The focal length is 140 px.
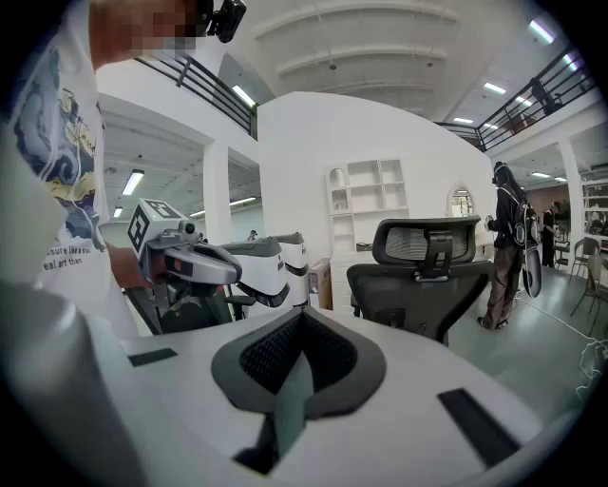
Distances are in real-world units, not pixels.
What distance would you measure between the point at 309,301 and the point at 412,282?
1.32 metres

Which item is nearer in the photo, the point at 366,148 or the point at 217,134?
the point at 217,134

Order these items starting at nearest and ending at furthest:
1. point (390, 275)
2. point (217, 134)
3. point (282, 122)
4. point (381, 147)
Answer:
point (390, 275) < point (217, 134) < point (381, 147) < point (282, 122)

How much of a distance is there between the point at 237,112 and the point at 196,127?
127.6 cm

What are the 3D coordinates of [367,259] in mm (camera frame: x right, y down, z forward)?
(631, 200, 1387)

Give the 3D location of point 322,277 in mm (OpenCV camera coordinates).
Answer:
(186, 405, 1506)

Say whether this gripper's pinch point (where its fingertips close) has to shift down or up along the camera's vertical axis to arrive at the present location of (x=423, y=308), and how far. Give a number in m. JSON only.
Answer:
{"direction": "down", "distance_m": 0.217}

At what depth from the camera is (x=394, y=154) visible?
155.7cm

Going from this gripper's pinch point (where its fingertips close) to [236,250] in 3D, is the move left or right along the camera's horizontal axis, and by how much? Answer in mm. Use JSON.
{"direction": "left", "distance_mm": 467}

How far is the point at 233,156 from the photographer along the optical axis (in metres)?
1.82

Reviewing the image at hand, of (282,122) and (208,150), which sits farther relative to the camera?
(282,122)

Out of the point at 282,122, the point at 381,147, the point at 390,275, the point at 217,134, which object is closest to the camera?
the point at 390,275

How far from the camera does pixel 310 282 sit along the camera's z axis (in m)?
1.47

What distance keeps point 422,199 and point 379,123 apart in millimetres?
1204

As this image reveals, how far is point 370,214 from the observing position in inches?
68.85

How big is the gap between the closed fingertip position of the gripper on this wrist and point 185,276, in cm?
14.6

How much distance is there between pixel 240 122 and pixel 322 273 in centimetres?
279.4

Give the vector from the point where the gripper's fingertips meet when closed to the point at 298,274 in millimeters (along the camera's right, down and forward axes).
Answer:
(-64, 335, 1463)

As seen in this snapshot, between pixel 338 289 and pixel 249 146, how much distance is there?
242.4cm

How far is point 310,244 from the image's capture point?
81.81 inches

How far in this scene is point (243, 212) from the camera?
444.2cm

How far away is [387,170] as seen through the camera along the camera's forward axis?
1.69 meters

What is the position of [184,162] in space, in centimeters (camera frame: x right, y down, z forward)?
(-208.6, -134.1, 187.3)

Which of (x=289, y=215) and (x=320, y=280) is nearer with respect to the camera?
(x=320, y=280)

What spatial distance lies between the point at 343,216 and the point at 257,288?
4.510 ft

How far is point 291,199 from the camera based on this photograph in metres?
2.10

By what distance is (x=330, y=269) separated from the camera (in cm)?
167.3
